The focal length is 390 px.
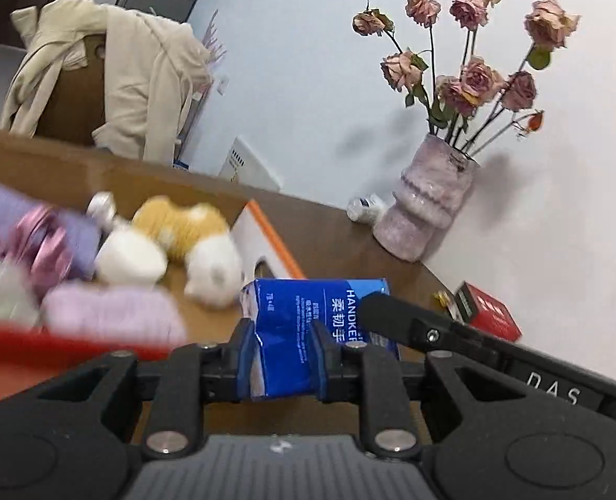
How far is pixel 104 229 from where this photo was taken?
340 millimetres

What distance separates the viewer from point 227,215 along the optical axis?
1.465 ft

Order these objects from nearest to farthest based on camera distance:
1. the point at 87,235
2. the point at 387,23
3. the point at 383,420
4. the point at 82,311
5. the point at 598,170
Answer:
the point at 383,420 → the point at 82,311 → the point at 87,235 → the point at 598,170 → the point at 387,23

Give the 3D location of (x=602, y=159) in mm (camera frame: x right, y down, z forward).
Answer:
(521, -149, 527)

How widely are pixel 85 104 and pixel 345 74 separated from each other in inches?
29.41

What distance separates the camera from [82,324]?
221 mm

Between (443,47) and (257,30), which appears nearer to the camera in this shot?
(443,47)

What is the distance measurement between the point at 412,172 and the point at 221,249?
1.525 feet

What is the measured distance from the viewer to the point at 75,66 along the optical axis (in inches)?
31.19

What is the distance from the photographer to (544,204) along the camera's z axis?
61.9cm

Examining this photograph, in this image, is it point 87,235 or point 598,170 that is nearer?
point 87,235

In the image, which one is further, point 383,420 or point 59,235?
point 59,235

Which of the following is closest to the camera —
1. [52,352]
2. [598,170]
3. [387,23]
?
[52,352]

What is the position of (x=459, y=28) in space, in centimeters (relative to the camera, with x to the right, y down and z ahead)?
(36.9, -51.8, 77.1)

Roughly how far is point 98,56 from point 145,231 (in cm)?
77.9

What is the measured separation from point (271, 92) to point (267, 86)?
0.154 feet

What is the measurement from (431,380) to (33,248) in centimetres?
27.6

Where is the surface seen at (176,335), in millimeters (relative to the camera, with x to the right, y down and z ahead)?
(-91, 61, 259)

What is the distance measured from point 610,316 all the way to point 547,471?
0.66 meters

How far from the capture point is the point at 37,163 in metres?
0.30

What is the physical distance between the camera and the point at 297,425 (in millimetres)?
299

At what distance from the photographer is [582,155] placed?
0.56m

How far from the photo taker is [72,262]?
29.1cm
